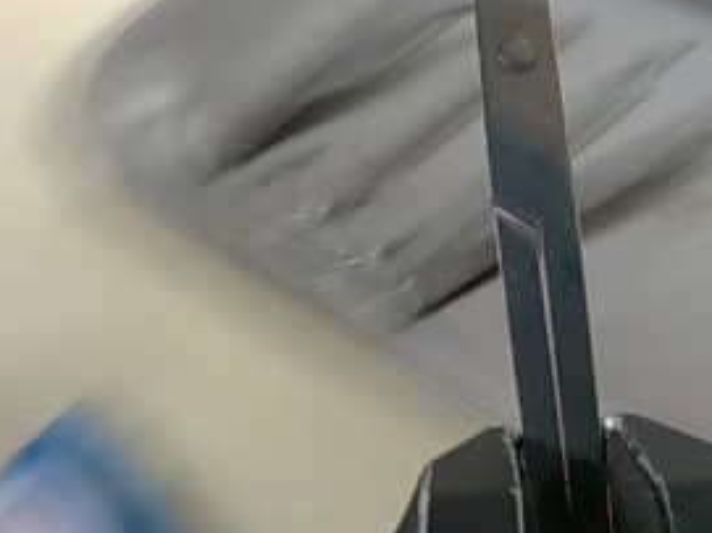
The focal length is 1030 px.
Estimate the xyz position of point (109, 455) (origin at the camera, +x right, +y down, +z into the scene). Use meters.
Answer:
(-0.056, 0.043, 0.238)

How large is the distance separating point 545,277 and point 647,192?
18.8cm

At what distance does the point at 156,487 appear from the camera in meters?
0.233

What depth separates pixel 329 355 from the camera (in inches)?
9.90

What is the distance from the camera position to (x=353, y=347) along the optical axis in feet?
0.829

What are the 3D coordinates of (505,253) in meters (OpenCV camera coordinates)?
(0.015, -0.001, 0.104)

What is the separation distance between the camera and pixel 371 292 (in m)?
0.262

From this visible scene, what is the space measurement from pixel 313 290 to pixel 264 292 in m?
0.013

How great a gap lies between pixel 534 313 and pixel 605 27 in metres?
0.245

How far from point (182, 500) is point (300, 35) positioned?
0.155 metres

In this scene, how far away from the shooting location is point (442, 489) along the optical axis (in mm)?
79

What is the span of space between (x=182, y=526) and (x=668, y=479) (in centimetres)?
16.7

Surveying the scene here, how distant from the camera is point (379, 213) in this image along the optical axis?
0.914ft

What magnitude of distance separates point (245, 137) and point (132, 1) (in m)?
0.071

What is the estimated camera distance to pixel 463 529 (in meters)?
0.073

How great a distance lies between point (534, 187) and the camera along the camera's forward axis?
0.106 metres

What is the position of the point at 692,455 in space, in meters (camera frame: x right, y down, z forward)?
(0.027, 0.015, 0.081)

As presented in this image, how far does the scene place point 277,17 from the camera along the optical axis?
0.326m
